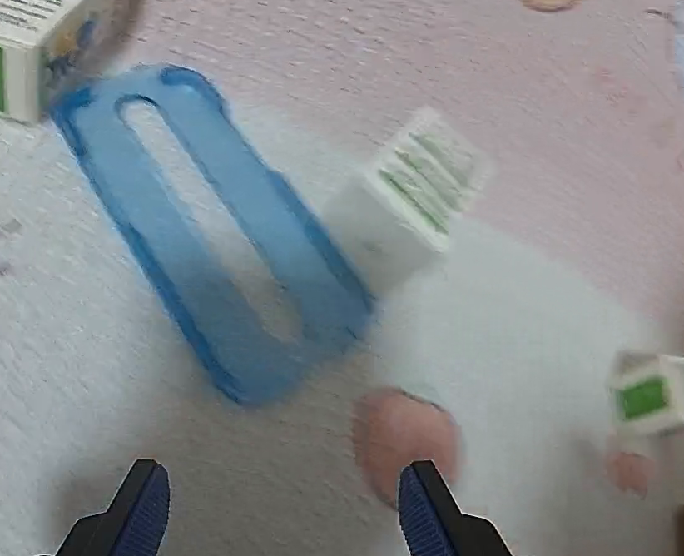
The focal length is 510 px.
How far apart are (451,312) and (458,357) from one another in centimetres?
2.5

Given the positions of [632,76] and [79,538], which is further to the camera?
[632,76]

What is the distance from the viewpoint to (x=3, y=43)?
5.74 inches

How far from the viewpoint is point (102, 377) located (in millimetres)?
154

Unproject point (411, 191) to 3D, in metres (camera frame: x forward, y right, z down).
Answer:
(0.209, 0.029, -0.036)

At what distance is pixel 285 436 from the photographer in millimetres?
180

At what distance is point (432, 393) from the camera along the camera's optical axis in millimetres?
227

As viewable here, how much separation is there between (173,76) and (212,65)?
0.071 feet

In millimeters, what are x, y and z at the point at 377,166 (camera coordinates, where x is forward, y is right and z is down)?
(204, 15, -45)

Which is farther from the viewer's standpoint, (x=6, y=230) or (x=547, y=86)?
(x=547, y=86)

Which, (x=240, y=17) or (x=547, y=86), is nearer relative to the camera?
(x=240, y=17)

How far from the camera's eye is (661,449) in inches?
12.81

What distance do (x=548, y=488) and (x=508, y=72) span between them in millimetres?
238

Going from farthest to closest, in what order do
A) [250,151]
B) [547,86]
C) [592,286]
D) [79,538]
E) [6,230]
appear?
[592,286] → [547,86] → [250,151] → [6,230] → [79,538]

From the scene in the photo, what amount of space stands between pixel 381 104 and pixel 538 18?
114mm

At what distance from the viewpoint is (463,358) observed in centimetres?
24.9

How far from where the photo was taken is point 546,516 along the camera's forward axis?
230 mm

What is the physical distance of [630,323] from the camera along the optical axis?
0.375 meters

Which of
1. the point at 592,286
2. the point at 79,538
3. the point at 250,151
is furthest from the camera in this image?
the point at 592,286

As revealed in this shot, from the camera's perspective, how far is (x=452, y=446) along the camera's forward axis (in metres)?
0.219

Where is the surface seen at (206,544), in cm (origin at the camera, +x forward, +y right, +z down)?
(14.5, -4.3, 8.7)

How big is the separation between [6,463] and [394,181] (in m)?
0.176

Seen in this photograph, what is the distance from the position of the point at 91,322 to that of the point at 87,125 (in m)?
0.096
